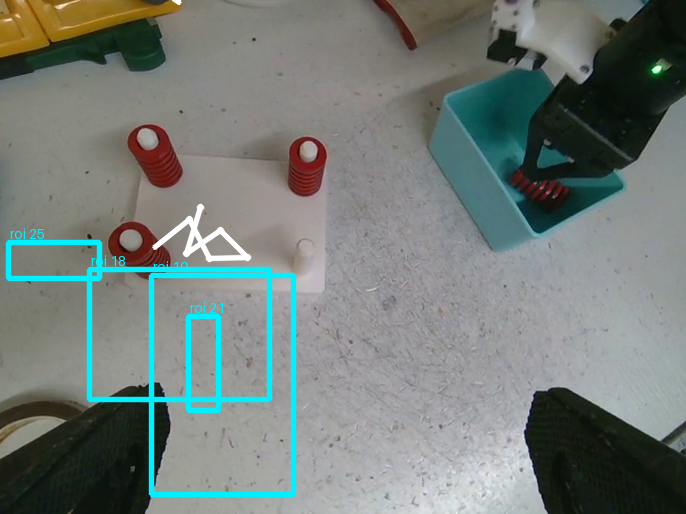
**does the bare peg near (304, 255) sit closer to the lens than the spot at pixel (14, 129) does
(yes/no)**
Yes

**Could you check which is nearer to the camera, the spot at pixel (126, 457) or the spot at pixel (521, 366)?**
spot at pixel (126, 457)

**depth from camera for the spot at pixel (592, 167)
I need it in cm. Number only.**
30

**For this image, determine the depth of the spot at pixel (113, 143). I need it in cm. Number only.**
39

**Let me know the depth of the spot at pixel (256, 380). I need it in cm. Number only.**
34

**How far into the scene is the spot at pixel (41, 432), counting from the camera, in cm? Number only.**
31

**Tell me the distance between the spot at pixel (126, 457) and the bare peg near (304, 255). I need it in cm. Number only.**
23

